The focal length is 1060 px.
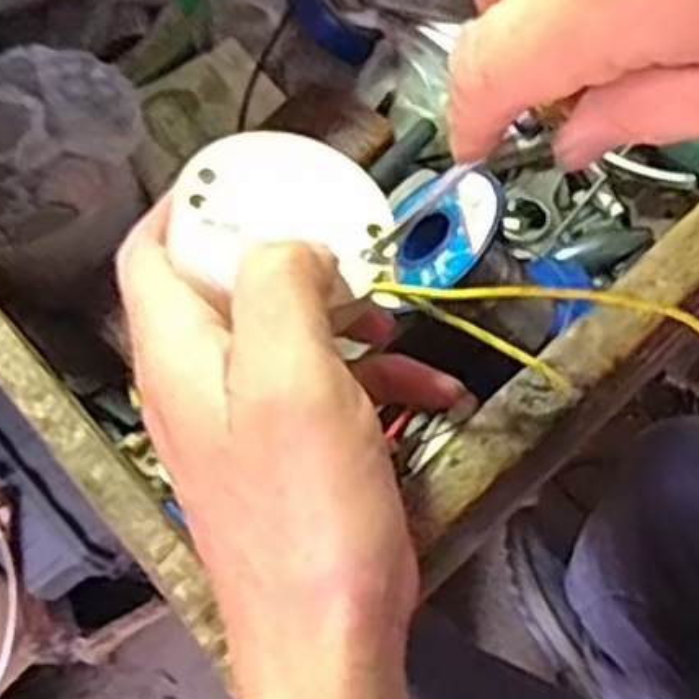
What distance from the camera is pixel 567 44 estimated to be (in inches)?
7.90

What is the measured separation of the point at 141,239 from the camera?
0.307 m

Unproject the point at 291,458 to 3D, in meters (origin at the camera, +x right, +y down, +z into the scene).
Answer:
(-0.013, 0.025, 0.249)

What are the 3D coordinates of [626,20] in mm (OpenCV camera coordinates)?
(51, -61, 191)

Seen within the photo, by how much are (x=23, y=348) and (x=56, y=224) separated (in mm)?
87

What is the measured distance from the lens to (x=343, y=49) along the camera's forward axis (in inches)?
18.66

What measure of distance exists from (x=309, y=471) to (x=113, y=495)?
0.345 ft

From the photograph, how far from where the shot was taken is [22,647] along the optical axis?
84.4 centimetres

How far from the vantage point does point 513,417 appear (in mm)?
330

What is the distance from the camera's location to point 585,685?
0.892 metres

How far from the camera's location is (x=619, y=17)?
19.1 centimetres

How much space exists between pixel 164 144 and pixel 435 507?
0.228 m

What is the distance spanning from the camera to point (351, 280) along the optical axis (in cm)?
29.5

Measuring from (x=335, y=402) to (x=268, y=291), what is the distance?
32mm

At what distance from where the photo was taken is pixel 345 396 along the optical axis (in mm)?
254

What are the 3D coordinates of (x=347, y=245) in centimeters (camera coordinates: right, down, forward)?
(-0.1, -3.0, 29.9)
